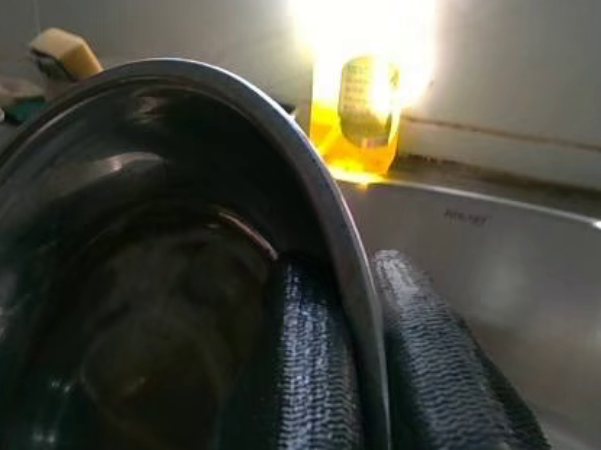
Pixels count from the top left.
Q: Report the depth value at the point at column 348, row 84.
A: 44.0 centimeters
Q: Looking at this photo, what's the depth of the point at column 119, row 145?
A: 14.7 centimeters
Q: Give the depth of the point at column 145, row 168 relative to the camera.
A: 15.1 centimeters
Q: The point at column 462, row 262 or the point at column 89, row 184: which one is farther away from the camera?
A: The point at column 462, row 262
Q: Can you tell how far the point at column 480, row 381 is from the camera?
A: 6.5 centimeters
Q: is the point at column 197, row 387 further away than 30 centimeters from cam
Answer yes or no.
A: No
